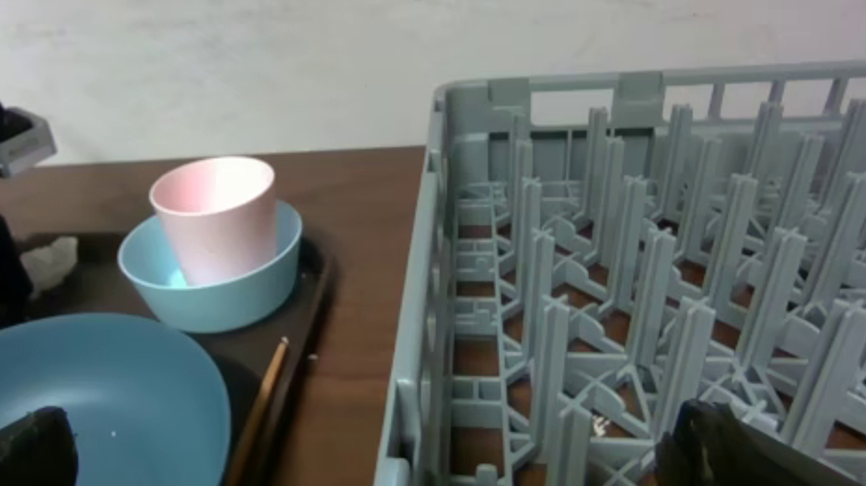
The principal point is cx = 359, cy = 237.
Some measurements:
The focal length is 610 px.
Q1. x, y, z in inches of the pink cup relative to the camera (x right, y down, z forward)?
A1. [-2.8, -0.5, 13.5]

